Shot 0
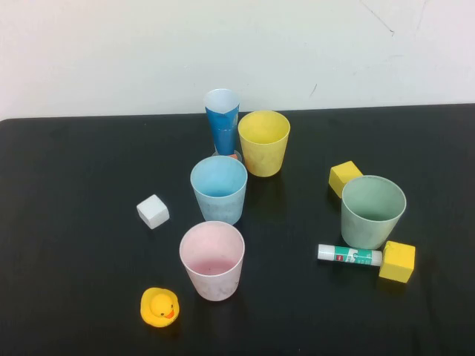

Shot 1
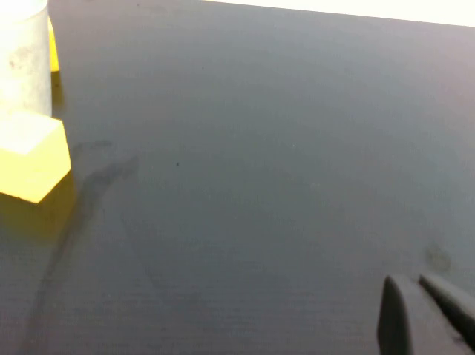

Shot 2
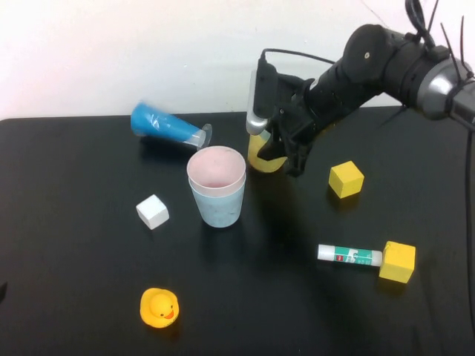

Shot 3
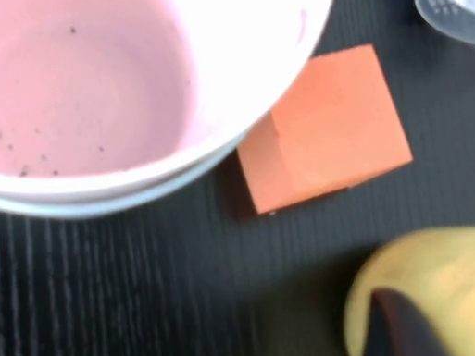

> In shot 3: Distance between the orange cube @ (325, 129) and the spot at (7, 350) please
approx. 102 millimeters
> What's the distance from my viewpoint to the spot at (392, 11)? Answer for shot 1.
approx. 582 millimeters
